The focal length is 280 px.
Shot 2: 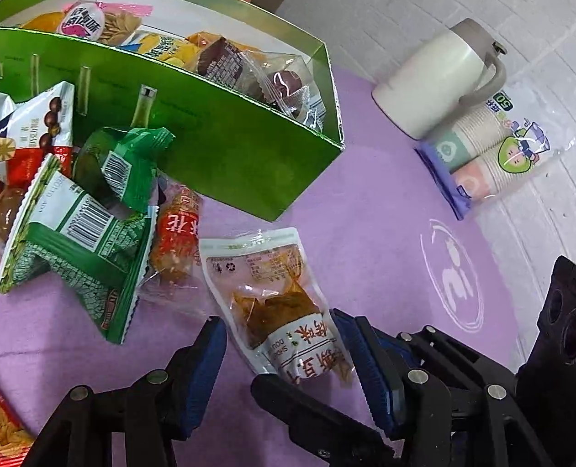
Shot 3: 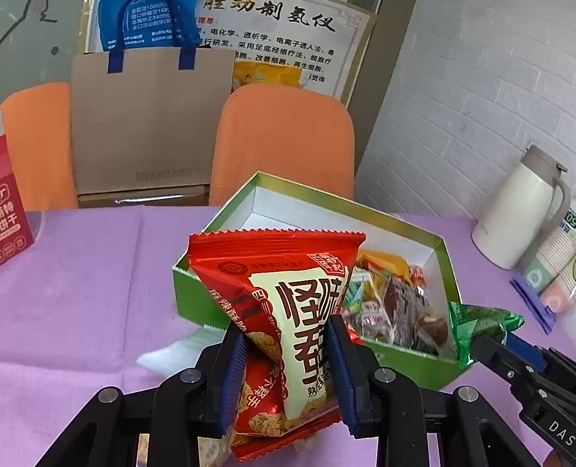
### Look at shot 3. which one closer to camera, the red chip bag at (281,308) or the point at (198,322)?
red chip bag at (281,308)

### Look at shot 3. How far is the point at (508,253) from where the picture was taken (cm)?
44.4

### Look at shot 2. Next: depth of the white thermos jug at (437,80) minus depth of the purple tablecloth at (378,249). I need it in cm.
14.1

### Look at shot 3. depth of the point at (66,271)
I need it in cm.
24.9

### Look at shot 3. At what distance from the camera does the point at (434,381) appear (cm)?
21.3

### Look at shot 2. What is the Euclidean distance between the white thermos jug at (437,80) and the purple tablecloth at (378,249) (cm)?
34.7

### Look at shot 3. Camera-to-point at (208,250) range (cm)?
9.9

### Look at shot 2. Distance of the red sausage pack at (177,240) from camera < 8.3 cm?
No.

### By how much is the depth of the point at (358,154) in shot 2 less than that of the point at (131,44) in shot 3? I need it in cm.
25.0

